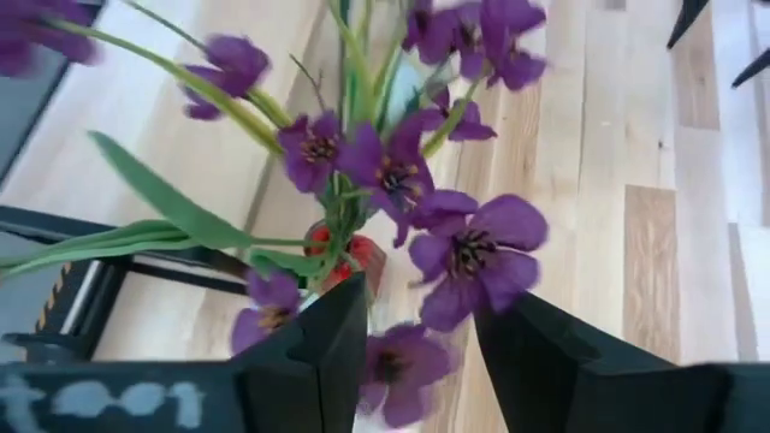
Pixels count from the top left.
Someone says the vase at column 367, row 253 is farther from the camera than the bloom at column 498, row 274. Are they right?
Answer:
yes
If the bloom at column 498, row 274 and the vase at column 367, row 253 were packed in a box in reverse order from how the photo shows them, which side would the bloom at column 498, row 274 be on, right or left?
Answer:
left
